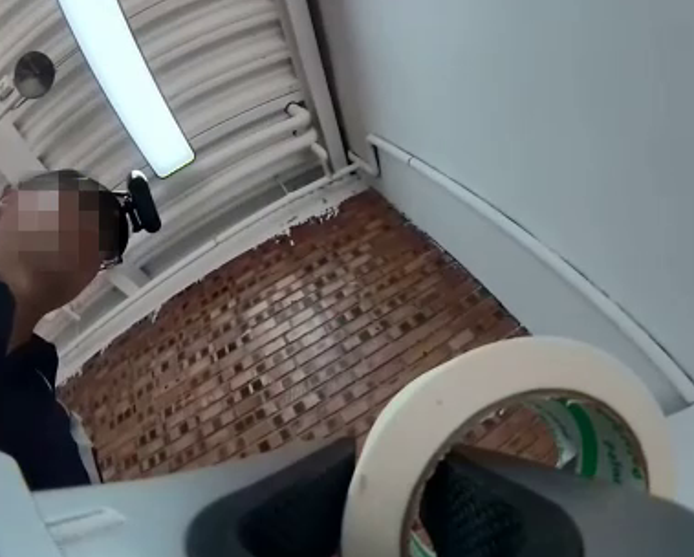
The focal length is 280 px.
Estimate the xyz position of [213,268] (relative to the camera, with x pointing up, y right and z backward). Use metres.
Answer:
(0.068, -0.795, -1.610)

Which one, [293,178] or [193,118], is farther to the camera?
[293,178]

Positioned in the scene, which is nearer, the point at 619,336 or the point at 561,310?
the point at 619,336

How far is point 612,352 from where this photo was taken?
1.803 ft

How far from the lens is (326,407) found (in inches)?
37.73

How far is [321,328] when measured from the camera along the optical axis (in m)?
1.171

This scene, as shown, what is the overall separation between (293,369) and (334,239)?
0.719 m

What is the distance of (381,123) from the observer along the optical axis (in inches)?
47.45

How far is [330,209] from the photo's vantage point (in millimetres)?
1661

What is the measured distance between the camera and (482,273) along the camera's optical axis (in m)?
1.052

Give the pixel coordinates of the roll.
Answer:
[387, 475]

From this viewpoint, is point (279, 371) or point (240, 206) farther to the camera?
point (240, 206)

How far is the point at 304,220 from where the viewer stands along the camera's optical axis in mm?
1655

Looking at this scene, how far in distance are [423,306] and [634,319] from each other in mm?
758

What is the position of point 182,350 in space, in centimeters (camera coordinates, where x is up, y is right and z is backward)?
(-34.4, -83.8, -129.4)

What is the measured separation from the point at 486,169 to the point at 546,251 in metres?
0.311

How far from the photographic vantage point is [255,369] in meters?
1.132

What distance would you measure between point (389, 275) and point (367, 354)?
0.390m
